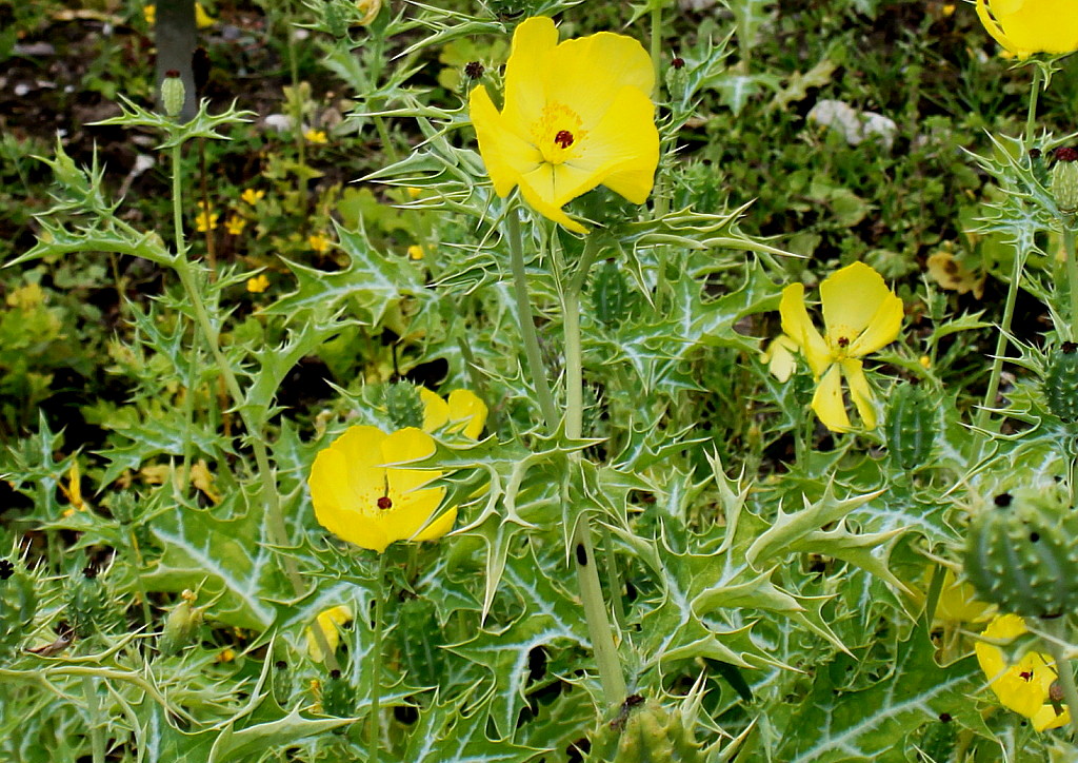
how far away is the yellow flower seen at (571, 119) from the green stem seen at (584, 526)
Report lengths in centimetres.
about 13.6 centimetres
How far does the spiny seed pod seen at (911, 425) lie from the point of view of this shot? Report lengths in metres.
about 0.673 metres
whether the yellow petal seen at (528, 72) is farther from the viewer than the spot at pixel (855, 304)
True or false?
false
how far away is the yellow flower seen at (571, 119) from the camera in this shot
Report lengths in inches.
about 23.3 inches
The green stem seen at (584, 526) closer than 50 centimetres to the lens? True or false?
false
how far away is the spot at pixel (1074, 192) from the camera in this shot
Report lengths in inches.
about 25.5 inches
